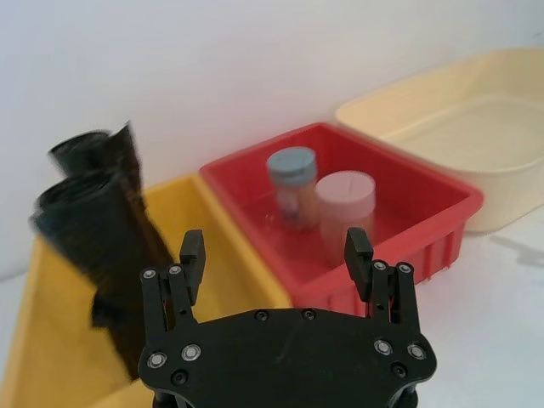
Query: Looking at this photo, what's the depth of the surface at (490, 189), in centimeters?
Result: Roughly 31.6 centimeters from the viewpoint.
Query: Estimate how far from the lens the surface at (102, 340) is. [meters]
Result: Estimated at 0.322 meters.
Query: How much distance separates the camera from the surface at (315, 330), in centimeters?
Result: Depth: 11.3 centimeters.
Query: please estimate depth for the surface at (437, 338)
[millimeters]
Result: Looks like 262 millimeters.
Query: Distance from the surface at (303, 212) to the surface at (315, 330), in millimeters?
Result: Roughly 277 millimeters in a straight line.
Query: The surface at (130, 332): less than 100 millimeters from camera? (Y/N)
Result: N
